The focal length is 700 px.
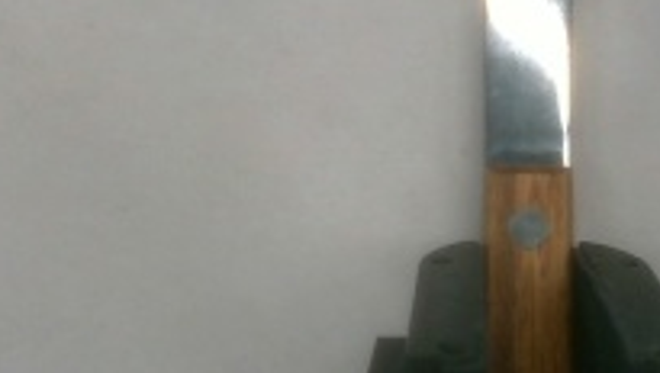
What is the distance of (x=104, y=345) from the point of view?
12.5 cm

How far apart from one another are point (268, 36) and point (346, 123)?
2.1 cm

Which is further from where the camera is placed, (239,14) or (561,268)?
(239,14)

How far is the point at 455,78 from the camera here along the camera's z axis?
0.120 meters

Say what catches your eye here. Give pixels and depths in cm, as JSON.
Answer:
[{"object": "wooden handle", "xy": [526, 348], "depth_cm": 8.2}]

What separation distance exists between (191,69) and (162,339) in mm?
47

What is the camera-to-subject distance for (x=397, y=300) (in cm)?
11.6

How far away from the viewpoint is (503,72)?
92 mm

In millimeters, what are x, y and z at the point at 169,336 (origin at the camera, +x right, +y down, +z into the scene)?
(-26, 25, 123)

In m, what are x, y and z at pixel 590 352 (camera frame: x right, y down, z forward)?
(0.030, 0.019, 0.077)

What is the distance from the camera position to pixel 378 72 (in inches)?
4.84

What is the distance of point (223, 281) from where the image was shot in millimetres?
123

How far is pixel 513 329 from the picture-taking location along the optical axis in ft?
0.272

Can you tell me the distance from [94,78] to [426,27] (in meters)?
0.059

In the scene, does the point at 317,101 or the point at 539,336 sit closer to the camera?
the point at 539,336

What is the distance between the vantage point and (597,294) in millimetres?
76

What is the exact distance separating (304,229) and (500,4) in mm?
50

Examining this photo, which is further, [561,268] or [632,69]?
[632,69]
